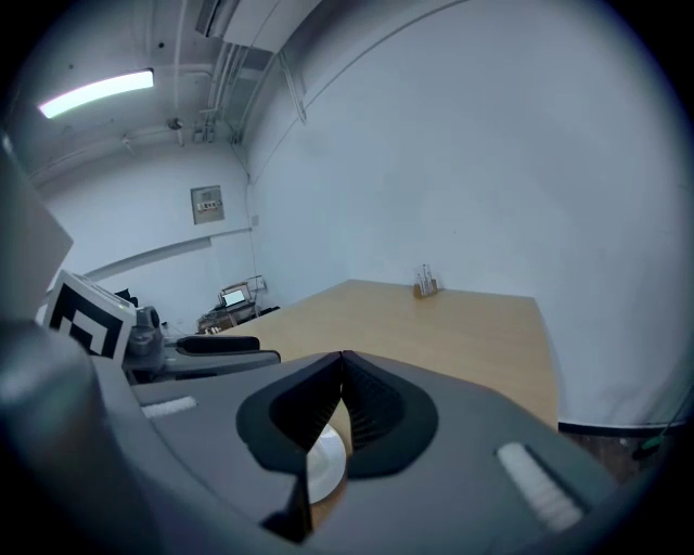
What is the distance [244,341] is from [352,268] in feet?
2.95

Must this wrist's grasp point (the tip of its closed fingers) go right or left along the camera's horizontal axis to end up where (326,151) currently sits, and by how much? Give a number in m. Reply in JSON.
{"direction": "left", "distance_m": 0.108}

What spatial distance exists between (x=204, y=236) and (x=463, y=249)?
284.5 centimetres

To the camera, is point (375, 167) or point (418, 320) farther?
point (375, 167)

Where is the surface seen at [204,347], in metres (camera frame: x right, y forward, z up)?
(-0.156, 0.140, -0.081)

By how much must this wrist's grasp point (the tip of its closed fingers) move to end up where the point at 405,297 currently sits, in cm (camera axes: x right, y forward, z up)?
(26.1, 56.0, -4.2)

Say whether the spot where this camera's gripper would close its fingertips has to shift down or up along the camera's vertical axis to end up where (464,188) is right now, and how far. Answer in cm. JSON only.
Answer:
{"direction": "up", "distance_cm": 37.7}

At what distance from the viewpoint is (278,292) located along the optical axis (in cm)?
224.6

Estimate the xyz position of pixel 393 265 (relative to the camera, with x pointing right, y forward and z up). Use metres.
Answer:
(0.249, 0.828, 0.052)

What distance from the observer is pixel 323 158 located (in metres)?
0.94

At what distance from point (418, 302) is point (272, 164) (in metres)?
1.84

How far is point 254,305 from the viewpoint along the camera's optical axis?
1.98 meters

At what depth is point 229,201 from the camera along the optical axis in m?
2.03

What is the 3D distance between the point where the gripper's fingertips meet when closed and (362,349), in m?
0.35

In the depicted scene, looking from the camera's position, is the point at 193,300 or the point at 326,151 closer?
the point at 326,151

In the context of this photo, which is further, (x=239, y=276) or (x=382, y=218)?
(x=239, y=276)

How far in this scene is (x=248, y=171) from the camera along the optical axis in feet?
6.65

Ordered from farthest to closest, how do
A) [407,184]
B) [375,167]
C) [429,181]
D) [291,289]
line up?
[291,289]
[375,167]
[407,184]
[429,181]

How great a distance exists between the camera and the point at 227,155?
6.029 ft

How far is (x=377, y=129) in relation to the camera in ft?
2.08

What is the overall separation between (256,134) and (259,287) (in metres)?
2.24

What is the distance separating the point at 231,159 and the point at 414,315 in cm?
306.1

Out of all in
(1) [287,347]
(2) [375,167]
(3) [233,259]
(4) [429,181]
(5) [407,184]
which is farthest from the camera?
(3) [233,259]

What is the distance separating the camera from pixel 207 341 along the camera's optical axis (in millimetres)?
145

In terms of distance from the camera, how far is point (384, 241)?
82.3 cm

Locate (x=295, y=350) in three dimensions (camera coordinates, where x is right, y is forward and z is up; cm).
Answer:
(-14.9, 46.0, -22.9)

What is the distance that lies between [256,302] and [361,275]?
87.08 inches
